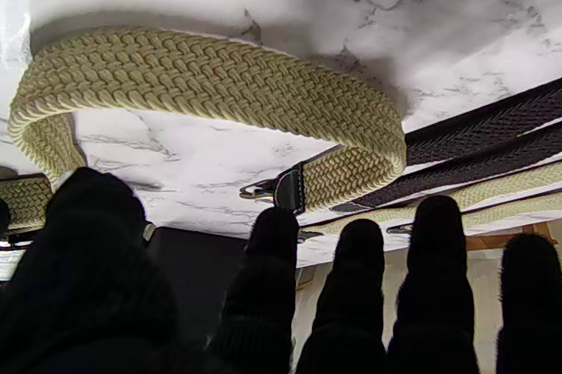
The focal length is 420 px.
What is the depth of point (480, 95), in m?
0.20
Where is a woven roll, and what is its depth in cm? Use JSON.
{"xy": [135, 68], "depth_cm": 13.4}
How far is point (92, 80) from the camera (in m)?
0.13
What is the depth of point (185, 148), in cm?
24.6
